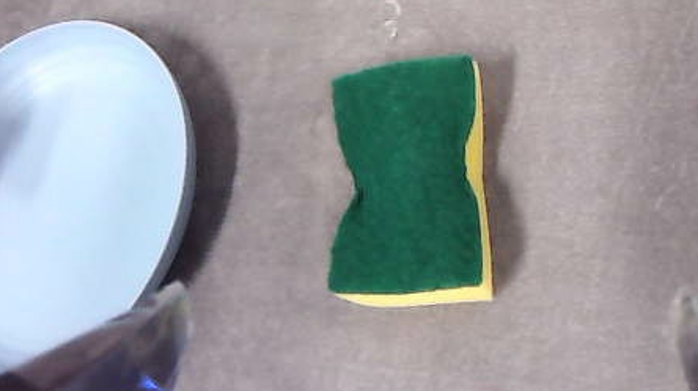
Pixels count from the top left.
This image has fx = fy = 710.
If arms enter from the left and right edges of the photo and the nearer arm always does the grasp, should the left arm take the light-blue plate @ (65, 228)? yes
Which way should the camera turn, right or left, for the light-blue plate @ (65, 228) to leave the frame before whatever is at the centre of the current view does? right
